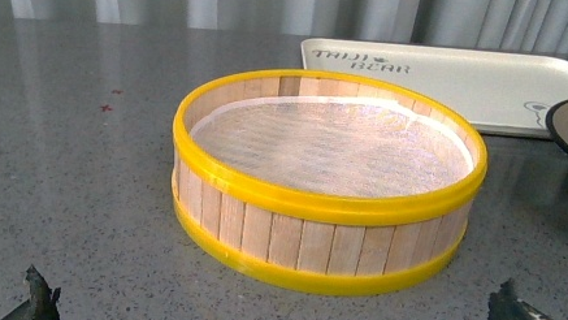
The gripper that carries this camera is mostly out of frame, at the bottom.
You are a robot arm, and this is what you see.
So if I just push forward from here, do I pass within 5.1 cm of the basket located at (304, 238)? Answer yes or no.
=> No
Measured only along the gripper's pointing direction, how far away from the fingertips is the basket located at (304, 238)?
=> 16.7 cm
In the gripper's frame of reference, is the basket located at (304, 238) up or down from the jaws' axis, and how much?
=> 9.6 cm down
